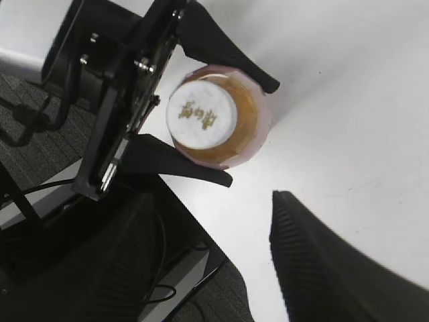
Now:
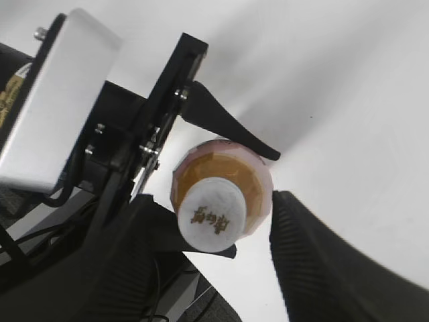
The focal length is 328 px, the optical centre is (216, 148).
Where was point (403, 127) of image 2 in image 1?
[417, 82]
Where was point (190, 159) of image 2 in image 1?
[185, 79]
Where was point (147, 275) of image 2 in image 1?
on the gripper
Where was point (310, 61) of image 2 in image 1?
[322, 13]
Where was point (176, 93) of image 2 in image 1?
[173, 14]
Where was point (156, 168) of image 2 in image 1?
[156, 104]
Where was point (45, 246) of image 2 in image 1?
[58, 211]
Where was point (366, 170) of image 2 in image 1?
[376, 127]
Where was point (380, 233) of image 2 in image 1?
[389, 192]
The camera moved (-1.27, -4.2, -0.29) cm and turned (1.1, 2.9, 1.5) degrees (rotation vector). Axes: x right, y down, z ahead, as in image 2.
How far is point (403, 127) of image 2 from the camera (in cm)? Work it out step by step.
Match in image 1: (417, 82)
Lens distortion: small
Corrected for the turn = (417, 82) rotated by (-1.1, -2.9, -1.5) degrees = (393, 85)
Disparity in y = 85 − 127 = -42 px
Pixels from centre = 85 − 148 = -63 px
Depth = (focal length × move down − pixels from centre × move ahead) / disparity = (328 × (-4.2) − (-63) × (-0.29)) / (-42) = (-1377.6 − 18.27) / (-42) = -1395.87 / (-42) = 33.2 cm
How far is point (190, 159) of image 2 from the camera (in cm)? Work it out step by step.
Match in image 1: (185, 79)
Lens distortion: small
Corrected for the turn = (185, 79) rotated by (-1.1, -2.9, -1.5) degrees = (167, 86)
Disparity in y = 86 − 159 = -73 px
Pixels from centre = 86 − 148 = -62 px
Depth = (focal length × move down − pixels from centre × move ahead) / disparity = (328 × (-4.2) − (-62) × (-0.29)) / (-73) = (-1377.6 − 17.98) / (-73) = -1395.58 / (-73) = 19.1 cm
